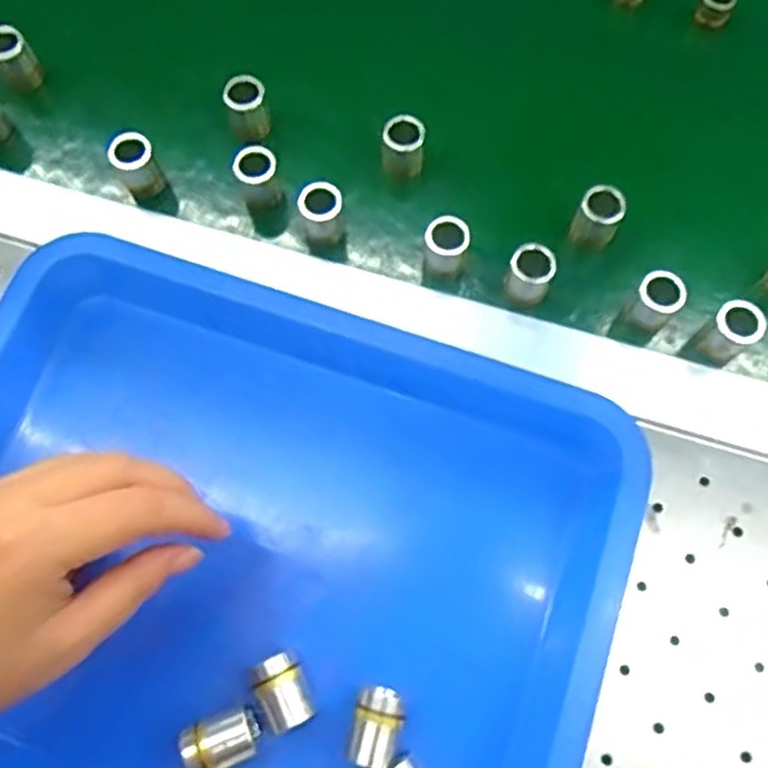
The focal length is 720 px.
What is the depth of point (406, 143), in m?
0.404
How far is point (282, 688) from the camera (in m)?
0.309
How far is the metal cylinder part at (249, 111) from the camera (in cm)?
41.6
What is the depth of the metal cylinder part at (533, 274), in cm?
37.8
